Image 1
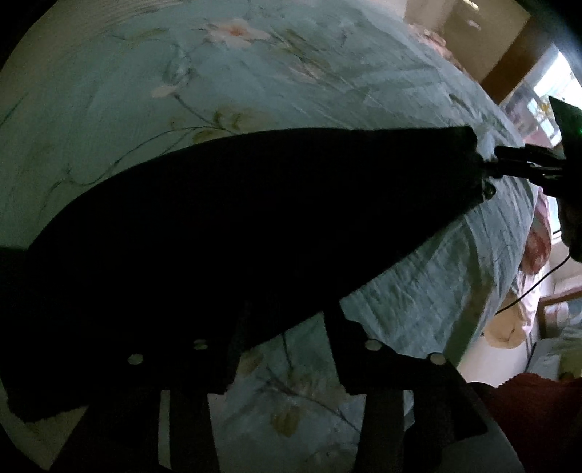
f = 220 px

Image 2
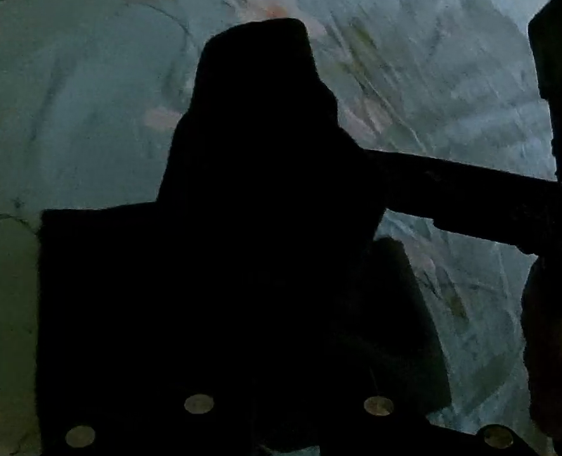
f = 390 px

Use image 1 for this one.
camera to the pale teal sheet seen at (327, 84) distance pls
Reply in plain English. The pale teal sheet seen at (327, 84) sits about 0.236 m away.
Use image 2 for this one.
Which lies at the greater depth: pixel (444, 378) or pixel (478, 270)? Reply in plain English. Pixel (478, 270), I'd say.
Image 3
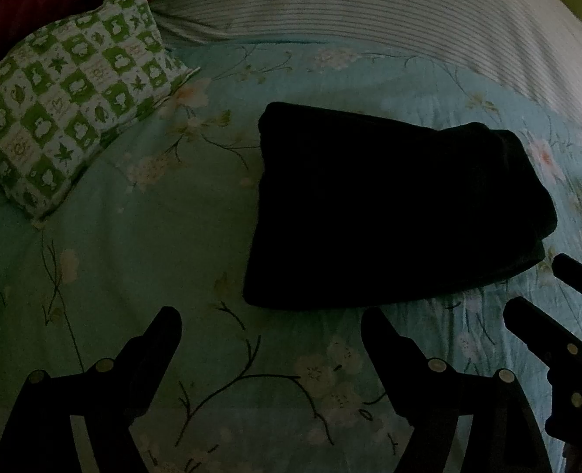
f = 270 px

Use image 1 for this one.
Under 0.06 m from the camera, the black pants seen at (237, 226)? No.
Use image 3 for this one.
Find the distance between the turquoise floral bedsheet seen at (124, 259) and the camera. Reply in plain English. The depth is 0.194 m.
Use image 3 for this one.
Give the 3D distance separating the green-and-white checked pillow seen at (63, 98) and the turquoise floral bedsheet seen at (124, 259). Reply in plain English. 0.214 m or so.
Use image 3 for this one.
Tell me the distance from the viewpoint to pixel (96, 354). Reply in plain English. Around 0.146 m.
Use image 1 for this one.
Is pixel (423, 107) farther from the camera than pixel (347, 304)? Yes.
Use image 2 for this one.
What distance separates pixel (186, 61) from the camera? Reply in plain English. About 0.339 m.
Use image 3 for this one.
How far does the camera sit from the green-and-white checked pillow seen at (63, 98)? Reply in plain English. The camera is 0.193 m from the green-and-white checked pillow seen at (63, 98).
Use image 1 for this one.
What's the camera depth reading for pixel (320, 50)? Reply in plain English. I'd estimate 0.252 m.
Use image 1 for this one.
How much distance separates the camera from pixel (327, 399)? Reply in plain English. Approximately 0.138 m.
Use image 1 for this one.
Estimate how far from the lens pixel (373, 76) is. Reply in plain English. Roughly 0.251 m.
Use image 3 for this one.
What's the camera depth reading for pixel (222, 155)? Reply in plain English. That's 0.258 m.
